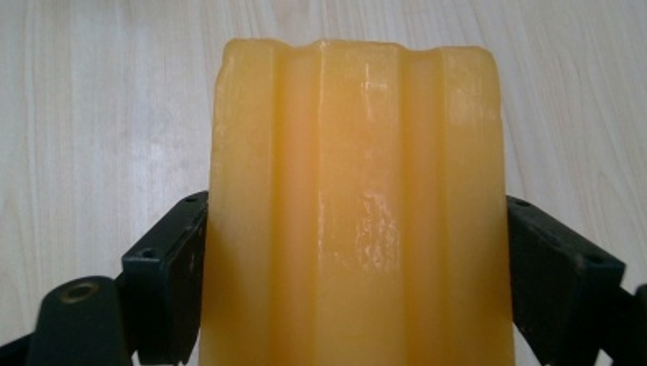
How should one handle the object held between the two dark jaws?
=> Gently, with even pressure on both sides.
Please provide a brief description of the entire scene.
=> A yellow-orange block with lengthwise grooves and a slightly shiny surface occupies the centre of the view. Black gripper jaws are positioned on its left and right sides. Behind it is a pale surface with a wood-grain pattern.
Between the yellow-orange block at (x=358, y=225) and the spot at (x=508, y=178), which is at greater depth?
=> the spot at (x=508, y=178)
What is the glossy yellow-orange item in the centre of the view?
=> A grooved, waxy-looking block.
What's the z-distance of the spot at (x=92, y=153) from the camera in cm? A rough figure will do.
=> 21 cm
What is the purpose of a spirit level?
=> A spirit level is used to check whether a surface is perfectly horizontal or vertical.
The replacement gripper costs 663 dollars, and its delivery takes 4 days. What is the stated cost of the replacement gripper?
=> The replacement gripper costs 663 dollars.
